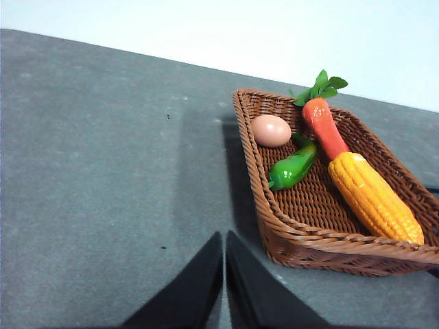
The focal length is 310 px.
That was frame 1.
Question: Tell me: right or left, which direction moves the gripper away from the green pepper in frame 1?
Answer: left

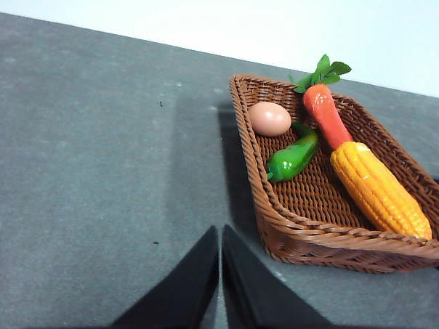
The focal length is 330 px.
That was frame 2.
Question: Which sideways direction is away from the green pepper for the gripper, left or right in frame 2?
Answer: left

